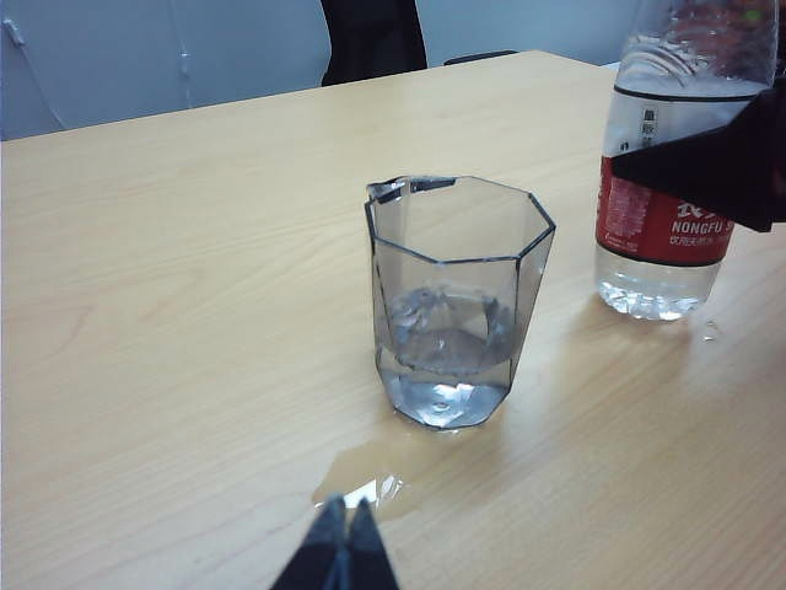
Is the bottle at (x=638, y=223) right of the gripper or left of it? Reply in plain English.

For alignment with the bottle at (x=638, y=223), the direction of travel is right.

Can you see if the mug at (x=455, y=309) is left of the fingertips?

no

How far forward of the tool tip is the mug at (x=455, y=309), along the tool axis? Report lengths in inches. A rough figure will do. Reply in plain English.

The forward distance from the fingertips along the tool axis to the mug at (x=455, y=309) is 5 in.

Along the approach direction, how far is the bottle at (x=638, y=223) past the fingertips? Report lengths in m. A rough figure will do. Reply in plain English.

Counting only the direction the gripper points, the bottle at (x=638, y=223) is ahead of the jaw tips by 0.22 m.

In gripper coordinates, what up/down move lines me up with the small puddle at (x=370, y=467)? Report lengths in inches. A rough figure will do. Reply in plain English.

The up/down offset of the small puddle at (x=370, y=467) from the tool axis, in gripper coordinates, is 4 in down.

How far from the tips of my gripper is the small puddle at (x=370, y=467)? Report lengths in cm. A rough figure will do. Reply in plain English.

Measured at the fingertips, my distance to the small puddle at (x=370, y=467) is 17 cm.

